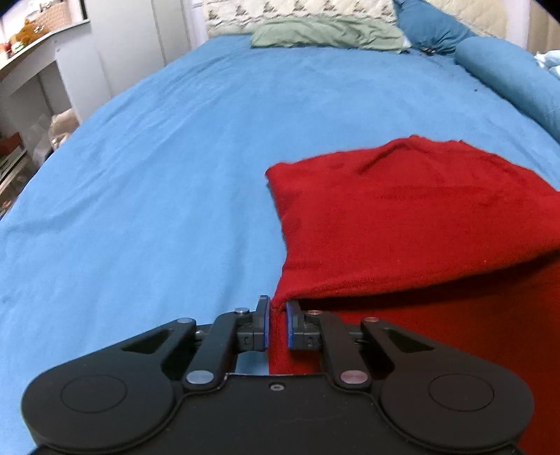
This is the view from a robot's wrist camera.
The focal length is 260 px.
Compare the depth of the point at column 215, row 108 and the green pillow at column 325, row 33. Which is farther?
The green pillow at column 325, row 33.

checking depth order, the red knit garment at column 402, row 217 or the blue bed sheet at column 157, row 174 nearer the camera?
The red knit garment.

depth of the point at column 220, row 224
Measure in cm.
22.0 cm.

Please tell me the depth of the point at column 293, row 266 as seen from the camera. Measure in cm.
17.1 cm.

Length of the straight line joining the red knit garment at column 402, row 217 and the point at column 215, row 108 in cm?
35.1 cm.

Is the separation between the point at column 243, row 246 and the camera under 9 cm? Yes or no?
No.

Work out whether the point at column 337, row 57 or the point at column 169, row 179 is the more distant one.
The point at column 337, row 57.

